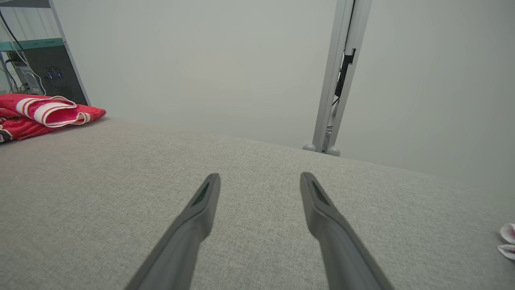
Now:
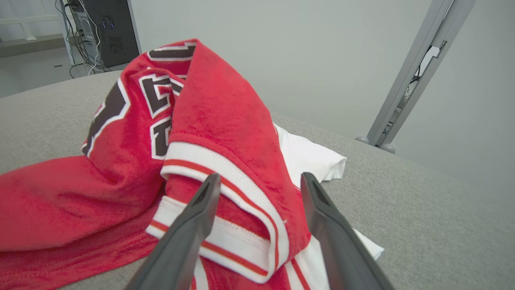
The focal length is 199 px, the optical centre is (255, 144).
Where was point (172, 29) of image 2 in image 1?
[114, 71]
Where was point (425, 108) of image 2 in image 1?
[354, 109]
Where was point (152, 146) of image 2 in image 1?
moved
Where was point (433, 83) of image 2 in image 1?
[354, 85]
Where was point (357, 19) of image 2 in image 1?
[278, 41]
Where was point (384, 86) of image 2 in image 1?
[315, 95]
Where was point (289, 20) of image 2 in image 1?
[221, 49]
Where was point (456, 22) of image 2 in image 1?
[358, 30]
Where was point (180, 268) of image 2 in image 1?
on the gripper
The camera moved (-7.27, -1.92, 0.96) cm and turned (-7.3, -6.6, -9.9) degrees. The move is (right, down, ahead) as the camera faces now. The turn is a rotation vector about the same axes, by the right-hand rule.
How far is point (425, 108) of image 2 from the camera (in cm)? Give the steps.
Same point in image 1: (354, 109)
Lens distortion: too large to triangulate
Estimated depth ≈ 45.7 cm
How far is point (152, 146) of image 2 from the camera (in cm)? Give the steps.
Same point in image 1: it moved, so can't triangulate
Estimated depth ≈ 12.3 cm
